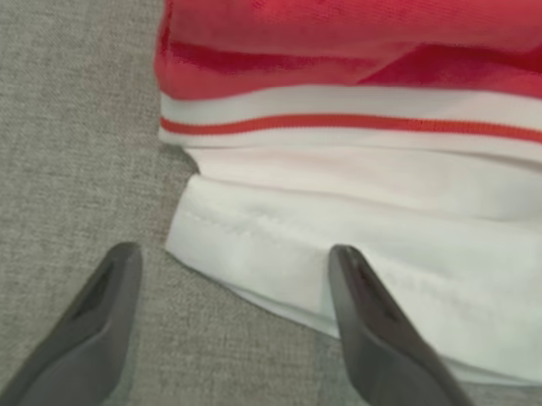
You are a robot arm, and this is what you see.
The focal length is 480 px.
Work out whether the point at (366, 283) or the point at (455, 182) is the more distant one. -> point at (455, 182)
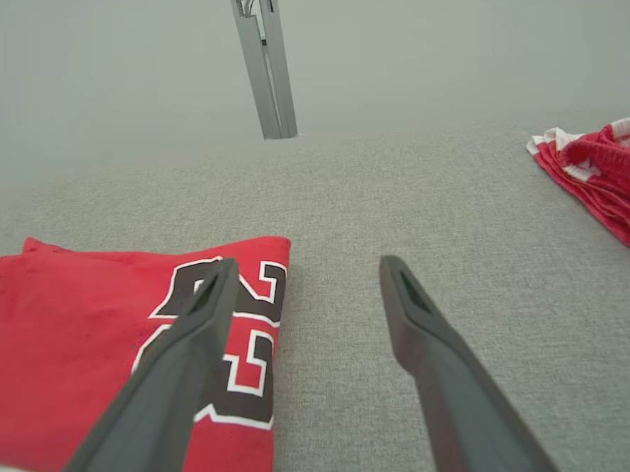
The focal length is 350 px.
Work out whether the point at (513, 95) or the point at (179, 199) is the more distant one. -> point at (513, 95)
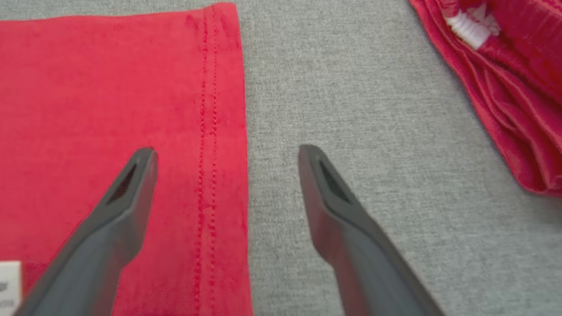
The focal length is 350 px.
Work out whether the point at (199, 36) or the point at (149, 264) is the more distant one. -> point at (199, 36)
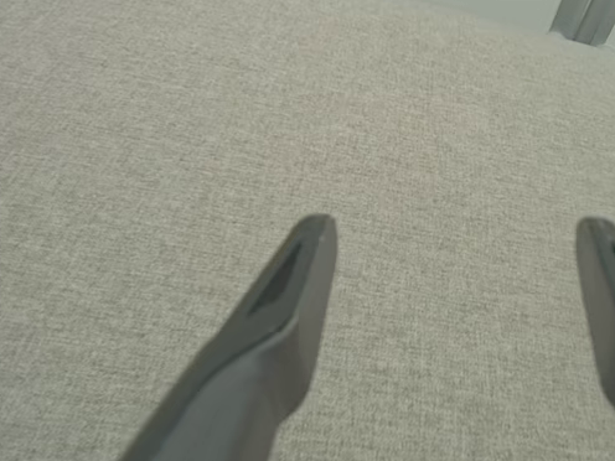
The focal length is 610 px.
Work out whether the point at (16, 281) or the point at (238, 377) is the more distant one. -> point at (16, 281)
